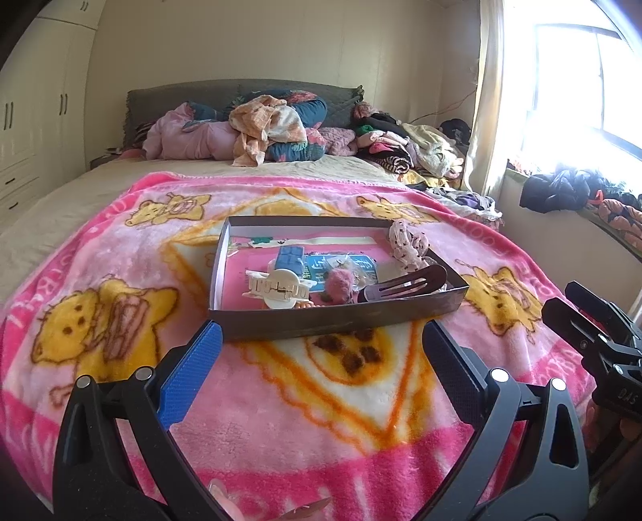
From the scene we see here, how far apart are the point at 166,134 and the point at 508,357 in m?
1.731

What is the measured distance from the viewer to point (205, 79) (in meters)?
1.636

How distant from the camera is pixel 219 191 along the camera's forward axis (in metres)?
0.596

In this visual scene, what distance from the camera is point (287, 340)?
0.740 feet

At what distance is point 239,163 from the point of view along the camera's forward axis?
105.4 cm

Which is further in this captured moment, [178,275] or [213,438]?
[178,275]

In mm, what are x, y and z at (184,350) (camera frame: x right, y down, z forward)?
(-51, 36, 78)

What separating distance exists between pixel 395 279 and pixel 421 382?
0.406ft

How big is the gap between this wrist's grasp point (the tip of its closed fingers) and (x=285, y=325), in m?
0.095

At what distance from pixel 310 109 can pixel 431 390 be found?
1.483 metres

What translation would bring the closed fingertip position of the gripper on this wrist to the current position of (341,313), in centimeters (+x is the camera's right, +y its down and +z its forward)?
(2.0, 1.9, 9.3)

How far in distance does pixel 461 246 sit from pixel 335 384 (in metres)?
0.432

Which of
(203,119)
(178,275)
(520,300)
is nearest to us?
(178,275)

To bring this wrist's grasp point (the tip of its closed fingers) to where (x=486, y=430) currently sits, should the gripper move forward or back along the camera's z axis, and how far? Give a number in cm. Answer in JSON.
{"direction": "back", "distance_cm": 9.0}

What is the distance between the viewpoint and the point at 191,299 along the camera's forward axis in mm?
253

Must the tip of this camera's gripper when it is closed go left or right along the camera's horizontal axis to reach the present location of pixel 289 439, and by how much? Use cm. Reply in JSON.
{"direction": "left", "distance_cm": 2.3}

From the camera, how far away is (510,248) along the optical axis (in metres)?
0.455

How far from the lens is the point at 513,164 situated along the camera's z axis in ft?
4.638

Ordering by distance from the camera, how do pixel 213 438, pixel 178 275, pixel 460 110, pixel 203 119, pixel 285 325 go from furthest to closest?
pixel 460 110 > pixel 203 119 > pixel 178 275 > pixel 285 325 > pixel 213 438

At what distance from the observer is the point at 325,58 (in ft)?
5.766

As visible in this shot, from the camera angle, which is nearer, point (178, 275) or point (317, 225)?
point (178, 275)

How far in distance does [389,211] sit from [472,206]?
1.050 meters

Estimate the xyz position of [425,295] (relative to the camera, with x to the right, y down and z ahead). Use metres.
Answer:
(0.112, 0.044, 0.245)

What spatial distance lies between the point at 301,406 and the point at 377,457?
0.244 feet

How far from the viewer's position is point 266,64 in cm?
170.0

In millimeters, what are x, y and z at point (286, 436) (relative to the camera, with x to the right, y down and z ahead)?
(-25, 134, 145)
